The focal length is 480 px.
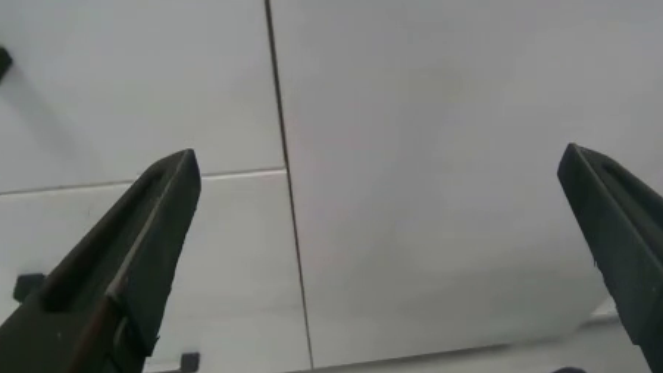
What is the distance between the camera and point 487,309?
0.593m

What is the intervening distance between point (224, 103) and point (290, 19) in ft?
0.224

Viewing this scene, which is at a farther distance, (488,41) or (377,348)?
(377,348)

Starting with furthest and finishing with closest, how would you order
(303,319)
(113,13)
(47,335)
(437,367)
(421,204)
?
(437,367) > (303,319) > (421,204) > (113,13) > (47,335)

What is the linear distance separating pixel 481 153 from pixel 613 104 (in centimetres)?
9.4

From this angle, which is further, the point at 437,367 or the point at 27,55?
the point at 437,367

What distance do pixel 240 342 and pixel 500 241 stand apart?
328 mm

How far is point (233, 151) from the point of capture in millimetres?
315

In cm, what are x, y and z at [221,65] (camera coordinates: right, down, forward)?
(-5.9, -6.5, 26.0)

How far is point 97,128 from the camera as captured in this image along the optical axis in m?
0.288

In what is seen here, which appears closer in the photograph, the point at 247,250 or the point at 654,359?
the point at 654,359

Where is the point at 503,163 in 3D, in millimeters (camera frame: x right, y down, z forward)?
(131, -17, 359)

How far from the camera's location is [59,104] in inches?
10.71

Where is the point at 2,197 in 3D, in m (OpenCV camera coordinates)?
(-0.223, 0.008, 0.330)

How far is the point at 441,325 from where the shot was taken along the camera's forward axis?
619 millimetres

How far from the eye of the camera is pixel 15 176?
316 mm

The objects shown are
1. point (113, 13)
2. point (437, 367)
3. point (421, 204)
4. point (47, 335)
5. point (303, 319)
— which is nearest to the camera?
point (47, 335)

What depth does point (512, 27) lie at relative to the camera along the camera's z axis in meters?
0.260

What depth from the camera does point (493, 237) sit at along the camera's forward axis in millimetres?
447

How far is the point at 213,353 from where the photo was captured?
0.595m

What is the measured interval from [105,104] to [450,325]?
1.662 ft

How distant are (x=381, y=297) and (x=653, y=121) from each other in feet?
1.013

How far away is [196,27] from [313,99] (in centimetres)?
7.8
